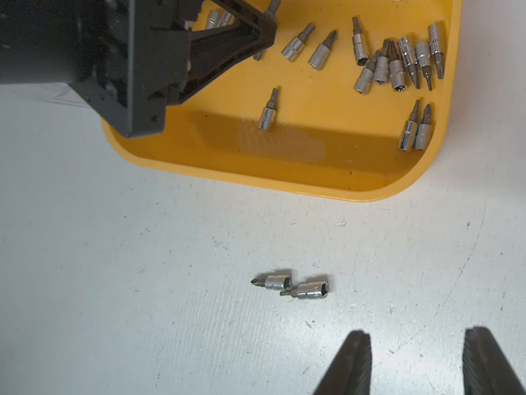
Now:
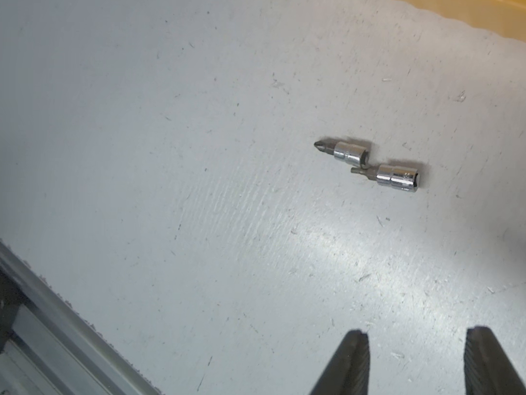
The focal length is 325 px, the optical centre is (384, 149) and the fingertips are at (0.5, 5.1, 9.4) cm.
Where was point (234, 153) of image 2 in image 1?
[193, 304]
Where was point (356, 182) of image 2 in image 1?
[286, 301]
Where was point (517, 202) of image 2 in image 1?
[393, 284]
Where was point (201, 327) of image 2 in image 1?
out of view
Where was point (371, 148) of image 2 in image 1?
[292, 274]
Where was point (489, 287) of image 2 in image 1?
[389, 349]
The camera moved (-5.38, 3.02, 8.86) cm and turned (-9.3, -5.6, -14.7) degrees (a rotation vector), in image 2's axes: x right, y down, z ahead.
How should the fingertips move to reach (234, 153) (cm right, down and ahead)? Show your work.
In image 1: (193, 304)
Lens distortion: small, but non-square pixels can throw off triangulation
Estimated depth ≈ 20.1 cm
Right of the camera = (x − centre x) × depth / focal length = (234 − 384) × 20.1 / 325 = -9.3 cm
Down from the camera = (y − centre y) × depth / focal length = (153 − 149) × 20.1 / 325 = 0.2 cm
From the fingertips = (right, down, depth) − fingertips = (-9.3, 0.2, 20.1) − (0.5, 5.1, 9.4) = (-9.8, -4.9, 10.7) cm
If I closed now, would that point be between the fingertips? no
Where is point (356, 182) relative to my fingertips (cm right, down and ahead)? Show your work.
In image 1: (286, 301)
Lens distortion: small
Corrected for the turn = (286, 301) rotated by (9.3, 5.6, 14.7) degrees = (298, 215)
Parallax in x = 298 − 356 = -58 px
Pixels from centre = 298 − 384 = -86 px
Depth = (focal length × move right − pixels from centre × move ahead) / parallax = (325 × (-5.38) − (-86) × 8.86) / (-58) = (-1748.5 − (-761.96)) / (-58) = -986.54 / (-58) = 17.0 cm
Right of the camera = (x − centre x) × depth / focal length = (356 − 384) × 17.0 / 325 = -1.5 cm
Down from the camera = (y − centre y) × depth / focal length = (182 − 149) × 17.0 / 325 = 1.7 cm
From the fingertips = (right, down, depth) − fingertips = (-1.5, 1.7, 17.0) − (0.5, 5.1, 9.4) = (-2.0, -3.4, 7.6) cm
If I closed now, would that point be between the fingertips? no
